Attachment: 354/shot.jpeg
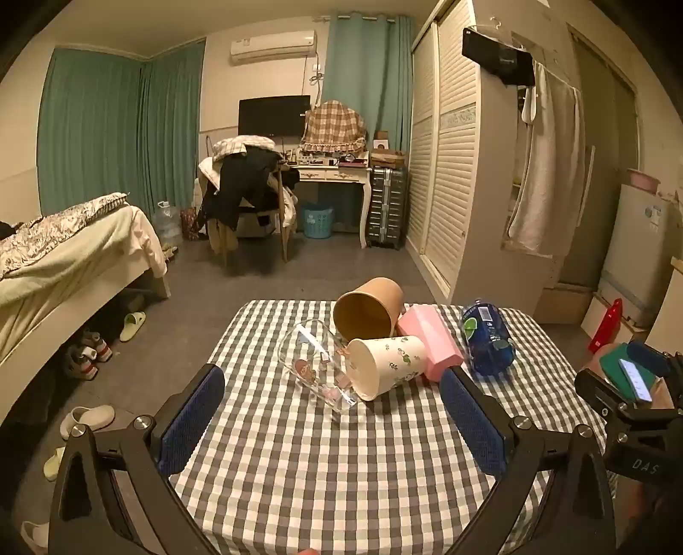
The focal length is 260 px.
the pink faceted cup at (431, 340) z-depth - 1.0 ft
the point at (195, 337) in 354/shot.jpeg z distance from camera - 3.7 ft
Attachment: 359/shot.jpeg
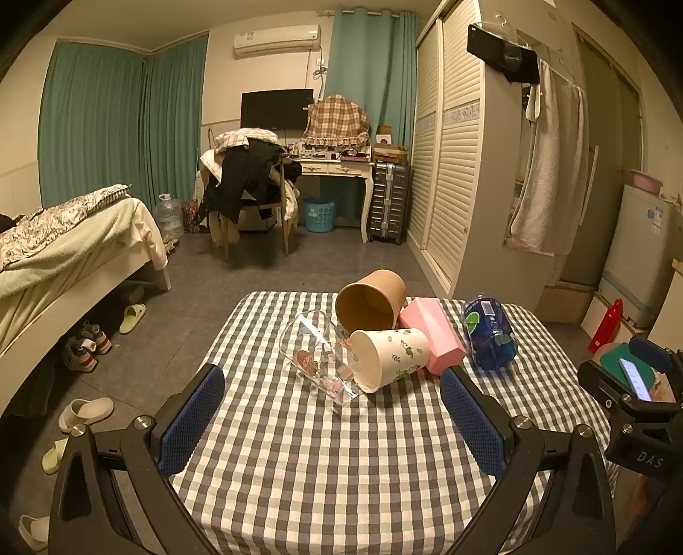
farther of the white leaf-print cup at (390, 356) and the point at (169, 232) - The point at (169, 232)
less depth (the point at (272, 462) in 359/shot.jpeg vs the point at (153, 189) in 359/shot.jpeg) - The point at (272, 462) in 359/shot.jpeg
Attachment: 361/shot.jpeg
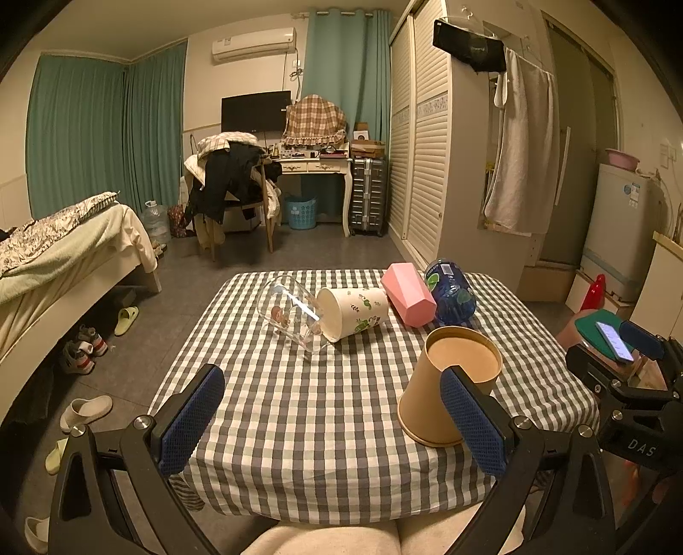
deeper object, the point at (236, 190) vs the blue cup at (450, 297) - The point at (236, 190)
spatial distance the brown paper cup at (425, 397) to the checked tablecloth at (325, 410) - 0.3 ft
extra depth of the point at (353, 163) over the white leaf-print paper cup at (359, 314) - 5.7 ft
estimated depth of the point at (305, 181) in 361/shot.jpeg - 8.1 ft
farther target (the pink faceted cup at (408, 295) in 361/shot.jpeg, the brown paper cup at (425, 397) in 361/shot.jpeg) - The pink faceted cup
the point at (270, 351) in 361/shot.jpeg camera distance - 1.1 ft
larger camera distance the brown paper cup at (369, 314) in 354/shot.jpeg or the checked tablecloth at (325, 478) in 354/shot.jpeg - The brown paper cup
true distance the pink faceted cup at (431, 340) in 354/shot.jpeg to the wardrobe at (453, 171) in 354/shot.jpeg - 4.6 ft
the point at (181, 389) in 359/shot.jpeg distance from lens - 2.7 ft
